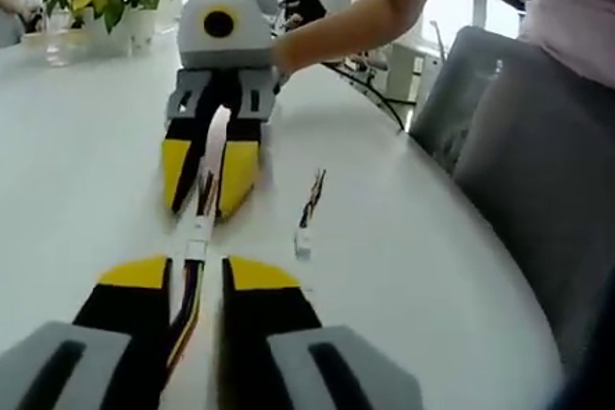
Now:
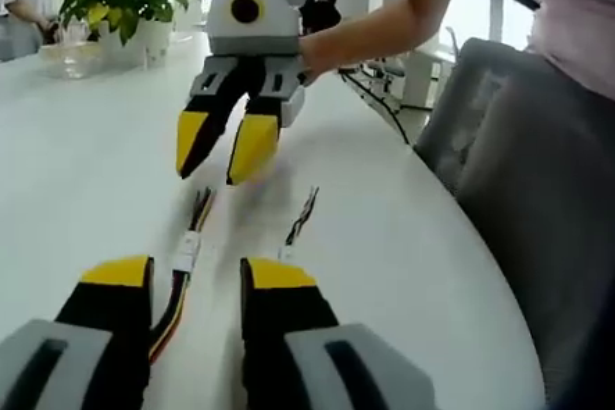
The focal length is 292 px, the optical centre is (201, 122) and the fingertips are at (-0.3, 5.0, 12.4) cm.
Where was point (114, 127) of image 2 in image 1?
[101, 114]
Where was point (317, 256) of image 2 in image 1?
[327, 242]
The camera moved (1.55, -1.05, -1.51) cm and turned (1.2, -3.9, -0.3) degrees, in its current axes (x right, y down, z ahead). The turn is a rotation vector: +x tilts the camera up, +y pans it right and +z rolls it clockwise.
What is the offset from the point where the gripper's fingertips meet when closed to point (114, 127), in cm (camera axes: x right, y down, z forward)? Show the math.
Match in image 1: (101, 114)
Lens distortion: too large to triangulate
Depth ~ 36.3 cm
Right of the camera ~ -11.1 cm
Down from the camera ~ 0.6 cm
From the fingertips = (right, down, depth) - fingertips = (-11.1, 0.6, 36.3) - (-0.3, 5.0, 12.4) = (-10.8, -4.4, 23.9) cm
Would the fingertips close on that exact spot? no
